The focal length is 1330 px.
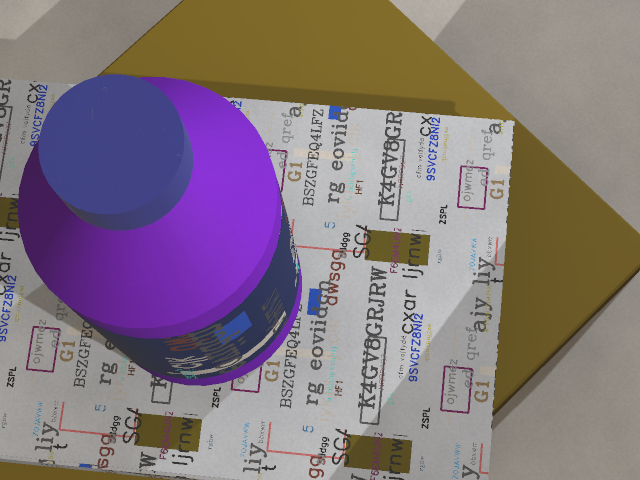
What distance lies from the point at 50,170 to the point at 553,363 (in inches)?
8.91

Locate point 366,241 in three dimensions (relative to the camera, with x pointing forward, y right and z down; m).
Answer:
(0.403, 0.014, 0.000)

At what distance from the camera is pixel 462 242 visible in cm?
40.2

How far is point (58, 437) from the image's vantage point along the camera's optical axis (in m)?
0.39

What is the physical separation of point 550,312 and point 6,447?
17.0cm

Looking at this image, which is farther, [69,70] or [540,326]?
[69,70]

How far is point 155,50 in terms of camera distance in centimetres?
44.1

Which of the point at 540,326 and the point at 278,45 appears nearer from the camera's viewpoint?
the point at 540,326

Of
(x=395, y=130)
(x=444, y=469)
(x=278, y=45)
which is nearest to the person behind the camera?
(x=444, y=469)

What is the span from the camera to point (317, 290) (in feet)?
1.31

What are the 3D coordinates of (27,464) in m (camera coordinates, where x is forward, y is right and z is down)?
(0.409, -0.090, 0.069)

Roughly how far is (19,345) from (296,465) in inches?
3.60

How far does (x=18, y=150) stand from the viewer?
0.42 metres

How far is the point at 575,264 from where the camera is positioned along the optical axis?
41.6 cm

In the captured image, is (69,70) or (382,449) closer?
(382,449)

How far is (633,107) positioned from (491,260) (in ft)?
0.33

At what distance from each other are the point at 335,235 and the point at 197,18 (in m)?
0.09

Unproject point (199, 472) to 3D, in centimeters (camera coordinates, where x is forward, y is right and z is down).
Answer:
(38.9, -3.5, 6.8)

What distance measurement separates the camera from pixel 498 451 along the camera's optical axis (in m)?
0.44

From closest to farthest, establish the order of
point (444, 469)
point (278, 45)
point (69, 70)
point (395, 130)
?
1. point (444, 469)
2. point (395, 130)
3. point (278, 45)
4. point (69, 70)

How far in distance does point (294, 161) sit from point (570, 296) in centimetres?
9.6

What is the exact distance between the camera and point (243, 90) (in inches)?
17.16

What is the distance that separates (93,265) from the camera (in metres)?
0.29
